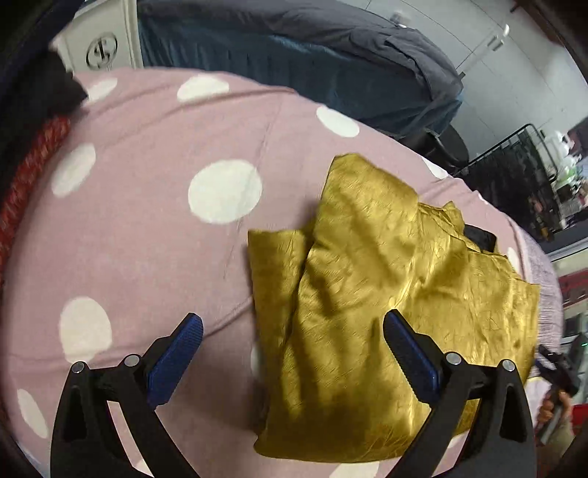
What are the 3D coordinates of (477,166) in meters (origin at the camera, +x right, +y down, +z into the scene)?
(1.189, -0.531, 1.013)

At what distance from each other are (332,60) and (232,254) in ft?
2.465

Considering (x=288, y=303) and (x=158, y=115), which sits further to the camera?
(x=158, y=115)

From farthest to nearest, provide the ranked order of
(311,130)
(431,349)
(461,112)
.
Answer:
(461,112), (311,130), (431,349)

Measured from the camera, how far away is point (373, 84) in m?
0.583

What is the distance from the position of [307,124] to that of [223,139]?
11.8cm

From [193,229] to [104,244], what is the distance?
0.356 ft

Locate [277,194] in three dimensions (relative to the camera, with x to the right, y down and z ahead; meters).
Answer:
(-0.016, -0.058, 0.239)

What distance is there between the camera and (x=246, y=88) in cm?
26.8

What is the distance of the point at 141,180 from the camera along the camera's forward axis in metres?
0.203

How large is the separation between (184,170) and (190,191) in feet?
0.094

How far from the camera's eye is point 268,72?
683mm

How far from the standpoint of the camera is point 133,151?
0.206 meters

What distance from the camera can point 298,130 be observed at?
0.271m

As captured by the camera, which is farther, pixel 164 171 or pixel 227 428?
pixel 164 171

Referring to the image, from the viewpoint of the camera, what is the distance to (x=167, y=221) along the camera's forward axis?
0.665 feet

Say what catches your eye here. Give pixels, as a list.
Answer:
- shiny mustard-gold garment [386, 294]

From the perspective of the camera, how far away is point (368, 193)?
177 millimetres
